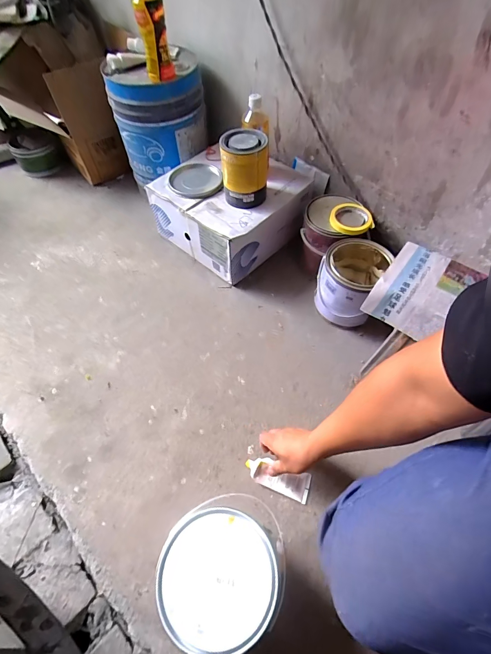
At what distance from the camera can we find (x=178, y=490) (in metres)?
0.617

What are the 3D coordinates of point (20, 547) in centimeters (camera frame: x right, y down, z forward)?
(-40.9, 40.0, 59.0)

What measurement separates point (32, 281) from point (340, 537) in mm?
980

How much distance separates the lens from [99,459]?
25.62 inches

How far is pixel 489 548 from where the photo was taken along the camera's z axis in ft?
0.918

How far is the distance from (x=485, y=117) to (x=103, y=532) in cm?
102.6

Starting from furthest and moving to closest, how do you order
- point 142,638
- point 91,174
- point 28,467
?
point 91,174
point 28,467
point 142,638

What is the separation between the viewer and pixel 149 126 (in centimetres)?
91.0

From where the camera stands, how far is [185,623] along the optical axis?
1.278 ft

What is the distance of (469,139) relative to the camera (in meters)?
0.637

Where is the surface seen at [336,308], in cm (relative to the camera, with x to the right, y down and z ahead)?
(21.4, -4.3, 76.3)

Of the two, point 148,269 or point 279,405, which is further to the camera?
point 148,269

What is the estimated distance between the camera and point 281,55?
2.514ft

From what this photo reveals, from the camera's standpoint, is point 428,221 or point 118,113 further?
point 118,113

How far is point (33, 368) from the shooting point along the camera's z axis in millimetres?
772

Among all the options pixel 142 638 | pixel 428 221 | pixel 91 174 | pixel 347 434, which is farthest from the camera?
pixel 91 174

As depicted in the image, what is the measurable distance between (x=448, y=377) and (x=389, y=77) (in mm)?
692

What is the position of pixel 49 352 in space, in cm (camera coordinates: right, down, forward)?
(-48.0, 6.3, 79.8)

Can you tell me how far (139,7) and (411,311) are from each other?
34.19 inches

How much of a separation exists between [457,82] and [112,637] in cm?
109.5

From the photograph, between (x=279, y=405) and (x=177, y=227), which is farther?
(x=177, y=227)

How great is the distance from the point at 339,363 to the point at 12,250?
3.327 ft

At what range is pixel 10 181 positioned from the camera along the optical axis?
4.039 ft
